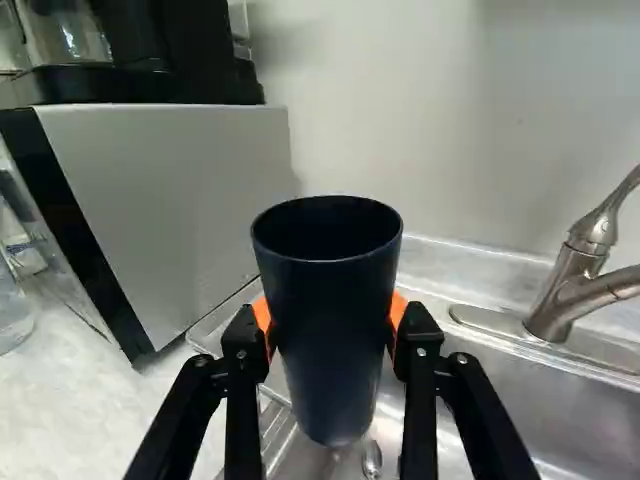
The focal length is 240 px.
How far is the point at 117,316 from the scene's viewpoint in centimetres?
27.1

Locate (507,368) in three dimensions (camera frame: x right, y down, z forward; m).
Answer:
(0.269, 0.180, 0.357)

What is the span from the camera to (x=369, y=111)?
17.38 inches

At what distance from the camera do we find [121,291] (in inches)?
10.58

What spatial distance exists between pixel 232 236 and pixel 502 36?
495 millimetres

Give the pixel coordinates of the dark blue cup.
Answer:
(335, 341)

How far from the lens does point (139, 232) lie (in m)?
0.27

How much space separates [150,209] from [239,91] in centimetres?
24.1

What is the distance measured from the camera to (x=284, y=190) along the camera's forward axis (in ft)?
1.61

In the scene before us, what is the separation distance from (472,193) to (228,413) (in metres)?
0.47

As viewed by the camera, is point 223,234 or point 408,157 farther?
point 408,157

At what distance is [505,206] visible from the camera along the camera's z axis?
1.327 feet

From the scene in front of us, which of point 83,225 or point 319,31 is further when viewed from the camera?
point 319,31

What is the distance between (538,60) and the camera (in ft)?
1.04

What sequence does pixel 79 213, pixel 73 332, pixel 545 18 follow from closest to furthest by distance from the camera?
pixel 79 213 → pixel 545 18 → pixel 73 332

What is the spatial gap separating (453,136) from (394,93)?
12.6cm

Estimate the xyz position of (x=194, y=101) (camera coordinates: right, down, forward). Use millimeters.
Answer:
(-182, -200, 321)

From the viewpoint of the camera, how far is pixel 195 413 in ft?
0.35
